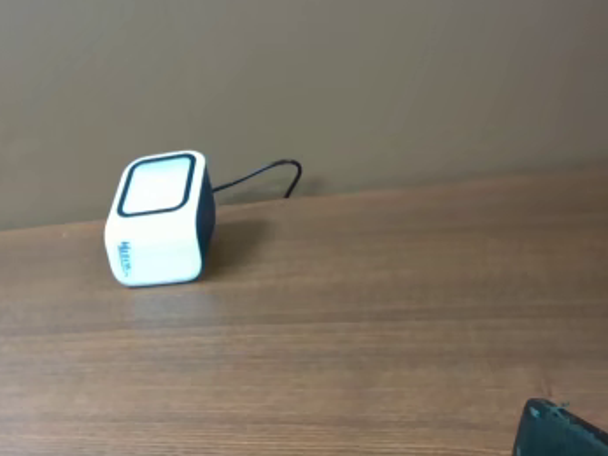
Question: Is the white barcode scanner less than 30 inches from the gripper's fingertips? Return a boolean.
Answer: true

